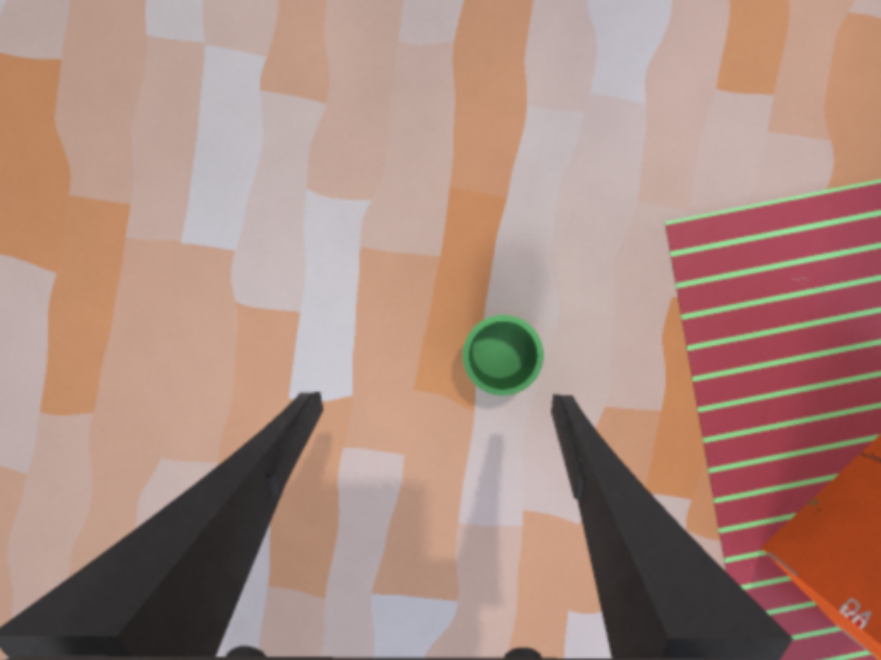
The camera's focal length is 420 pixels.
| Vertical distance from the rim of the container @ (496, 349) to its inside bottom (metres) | 0.020 m |
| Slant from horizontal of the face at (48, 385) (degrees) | 0 degrees |
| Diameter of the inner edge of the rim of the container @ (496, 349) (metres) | 0.029 m |
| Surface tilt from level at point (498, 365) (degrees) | 0 degrees |
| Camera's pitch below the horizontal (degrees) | 85 degrees |
